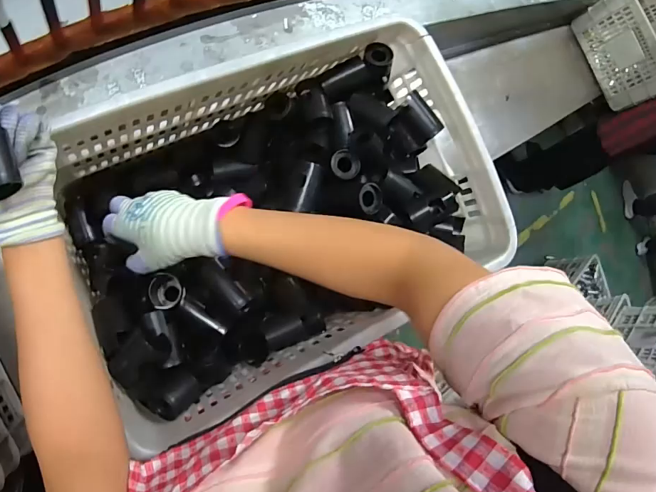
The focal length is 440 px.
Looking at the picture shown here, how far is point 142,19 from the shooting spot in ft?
1.485

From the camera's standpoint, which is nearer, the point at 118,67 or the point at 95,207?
the point at 118,67

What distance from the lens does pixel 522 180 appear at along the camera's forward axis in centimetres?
188.8

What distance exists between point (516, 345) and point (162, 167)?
50.3cm

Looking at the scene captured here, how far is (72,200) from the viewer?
20.30 inches

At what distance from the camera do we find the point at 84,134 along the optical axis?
38.7 centimetres

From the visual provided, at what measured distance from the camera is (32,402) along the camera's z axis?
0.278 metres

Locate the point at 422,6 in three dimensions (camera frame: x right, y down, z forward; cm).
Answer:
(17.7, -40.8, 66.7)

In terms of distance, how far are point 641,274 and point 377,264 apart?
2.849 meters

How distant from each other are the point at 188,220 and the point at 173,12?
28.5 centimetres

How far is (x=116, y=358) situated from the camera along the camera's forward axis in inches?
16.44

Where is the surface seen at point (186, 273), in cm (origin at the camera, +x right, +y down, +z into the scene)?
(-17.9, 3.7, 53.8)

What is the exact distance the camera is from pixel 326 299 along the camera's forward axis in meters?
0.552

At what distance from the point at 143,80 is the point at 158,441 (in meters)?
0.418

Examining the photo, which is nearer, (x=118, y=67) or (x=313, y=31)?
(x=118, y=67)

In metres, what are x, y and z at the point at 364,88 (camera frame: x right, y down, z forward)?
(0.055, -0.220, 0.591)

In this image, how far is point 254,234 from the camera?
39.9cm

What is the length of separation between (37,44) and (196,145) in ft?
0.871

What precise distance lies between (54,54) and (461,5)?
0.689 metres

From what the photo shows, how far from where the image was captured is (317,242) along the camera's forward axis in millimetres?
396
